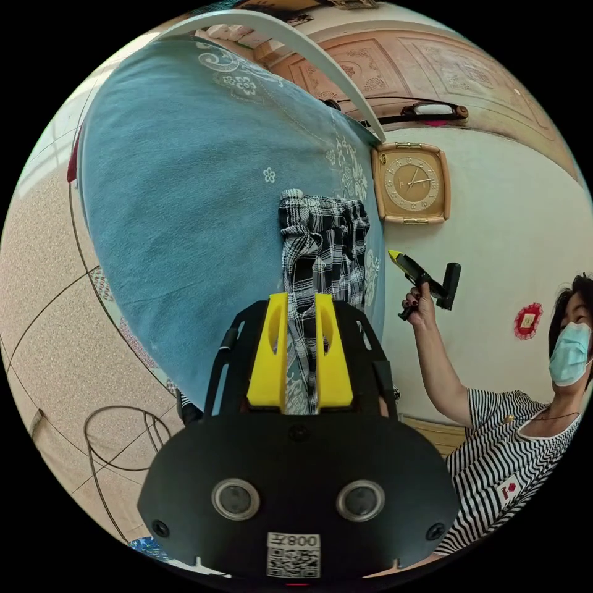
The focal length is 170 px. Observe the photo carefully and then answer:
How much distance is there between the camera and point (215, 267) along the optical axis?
7.28 inches

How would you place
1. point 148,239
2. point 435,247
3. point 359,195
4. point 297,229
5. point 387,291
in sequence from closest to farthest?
point 148,239, point 297,229, point 359,195, point 435,247, point 387,291

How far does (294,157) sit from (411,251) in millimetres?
983

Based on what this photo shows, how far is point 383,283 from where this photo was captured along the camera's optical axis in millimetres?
1053

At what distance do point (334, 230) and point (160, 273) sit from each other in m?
0.356

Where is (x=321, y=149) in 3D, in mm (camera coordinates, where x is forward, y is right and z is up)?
(321, 56, 368)

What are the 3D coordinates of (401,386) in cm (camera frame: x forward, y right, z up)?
(151.0, 109.3, -89.9)

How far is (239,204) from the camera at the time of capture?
7.68 inches

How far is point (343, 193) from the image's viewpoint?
44.8 cm

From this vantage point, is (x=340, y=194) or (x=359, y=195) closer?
(x=340, y=194)

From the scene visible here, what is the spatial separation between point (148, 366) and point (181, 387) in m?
0.663

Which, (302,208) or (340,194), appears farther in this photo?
(340,194)

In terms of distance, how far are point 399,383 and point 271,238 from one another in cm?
193.2

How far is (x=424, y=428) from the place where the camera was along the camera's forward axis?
4.756ft

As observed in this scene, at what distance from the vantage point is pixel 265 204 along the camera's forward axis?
9.08 inches

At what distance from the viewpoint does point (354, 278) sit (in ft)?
1.891

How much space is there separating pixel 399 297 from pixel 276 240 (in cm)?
115.3

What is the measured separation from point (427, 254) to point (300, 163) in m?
0.997

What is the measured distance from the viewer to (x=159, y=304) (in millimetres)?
140

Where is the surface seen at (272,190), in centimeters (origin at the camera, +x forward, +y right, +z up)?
(23.7, -4.0, 17.2)

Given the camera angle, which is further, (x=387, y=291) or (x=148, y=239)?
(x=387, y=291)

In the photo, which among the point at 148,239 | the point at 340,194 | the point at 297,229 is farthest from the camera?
the point at 340,194

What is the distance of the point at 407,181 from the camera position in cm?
68.6
